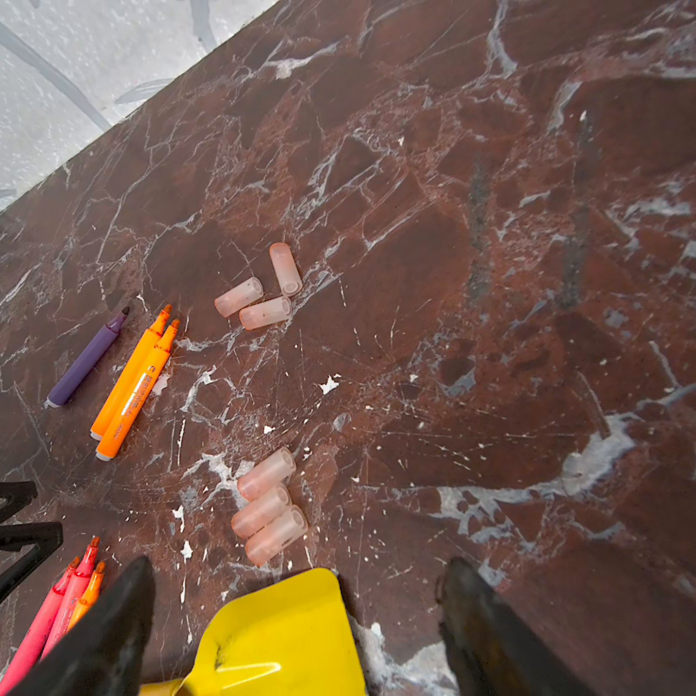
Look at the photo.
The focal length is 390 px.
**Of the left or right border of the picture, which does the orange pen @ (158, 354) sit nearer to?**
left

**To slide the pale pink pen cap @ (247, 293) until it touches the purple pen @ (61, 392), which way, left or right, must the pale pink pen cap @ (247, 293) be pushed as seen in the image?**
left

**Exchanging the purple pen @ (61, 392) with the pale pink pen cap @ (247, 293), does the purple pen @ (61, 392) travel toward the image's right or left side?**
right

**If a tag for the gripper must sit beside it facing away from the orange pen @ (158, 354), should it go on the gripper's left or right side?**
right

